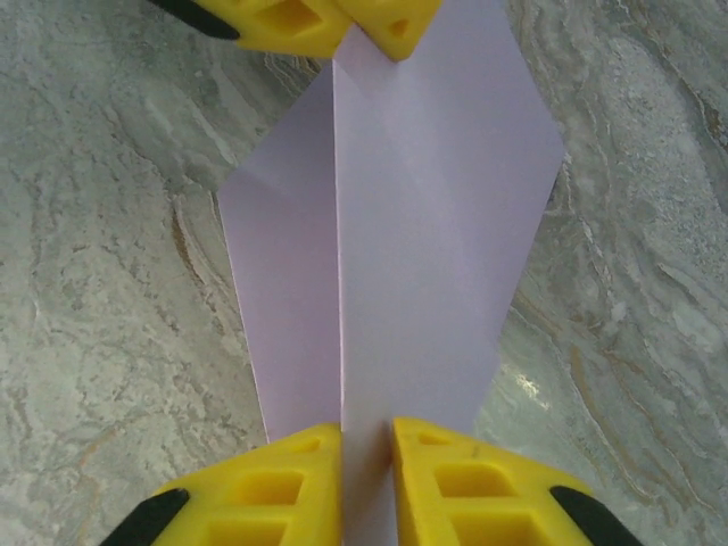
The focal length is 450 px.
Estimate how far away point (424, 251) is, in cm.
11.4
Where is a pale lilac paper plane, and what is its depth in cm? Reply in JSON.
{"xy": [382, 215], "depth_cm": 10.1}
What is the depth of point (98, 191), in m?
0.122
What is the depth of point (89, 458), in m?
0.101
